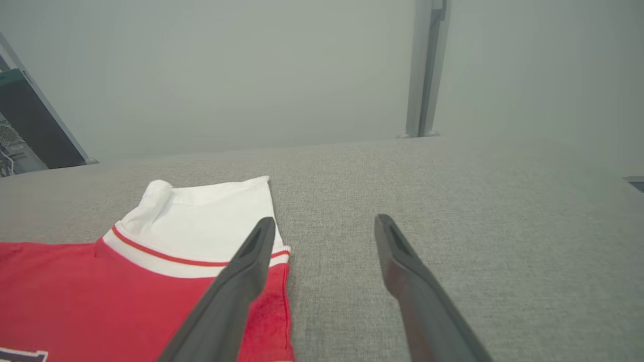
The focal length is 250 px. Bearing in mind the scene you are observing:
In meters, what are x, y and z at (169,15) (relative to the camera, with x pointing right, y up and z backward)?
(-0.310, 0.338, -0.494)

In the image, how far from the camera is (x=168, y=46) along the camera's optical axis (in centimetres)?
52.9

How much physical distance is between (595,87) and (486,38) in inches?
10.90

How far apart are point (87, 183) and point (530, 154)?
0.567 m

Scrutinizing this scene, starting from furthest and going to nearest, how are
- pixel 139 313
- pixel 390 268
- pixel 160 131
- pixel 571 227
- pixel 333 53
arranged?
1. pixel 160 131
2. pixel 333 53
3. pixel 571 227
4. pixel 139 313
5. pixel 390 268

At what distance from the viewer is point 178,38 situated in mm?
521

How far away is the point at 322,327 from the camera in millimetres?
146

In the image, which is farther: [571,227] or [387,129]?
[387,129]

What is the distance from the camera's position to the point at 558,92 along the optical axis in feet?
1.738

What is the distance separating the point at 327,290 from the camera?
16.3 cm

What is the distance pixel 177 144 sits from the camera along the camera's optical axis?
68.2cm

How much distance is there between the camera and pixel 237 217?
21.8 cm

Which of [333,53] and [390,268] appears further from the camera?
[333,53]

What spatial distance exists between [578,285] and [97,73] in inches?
34.00

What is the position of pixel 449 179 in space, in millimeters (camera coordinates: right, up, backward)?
(130, 1, -251)

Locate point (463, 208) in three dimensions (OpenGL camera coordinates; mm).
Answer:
(124, -25, -215)

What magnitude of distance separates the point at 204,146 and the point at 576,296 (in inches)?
29.10

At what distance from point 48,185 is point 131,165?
0.415ft

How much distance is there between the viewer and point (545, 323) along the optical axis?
5.38 inches

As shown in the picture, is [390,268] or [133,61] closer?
[390,268]

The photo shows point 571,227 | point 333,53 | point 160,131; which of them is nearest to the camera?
point 571,227

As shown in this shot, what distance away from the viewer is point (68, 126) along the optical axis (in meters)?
0.652

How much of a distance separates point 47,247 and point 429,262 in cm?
32.7
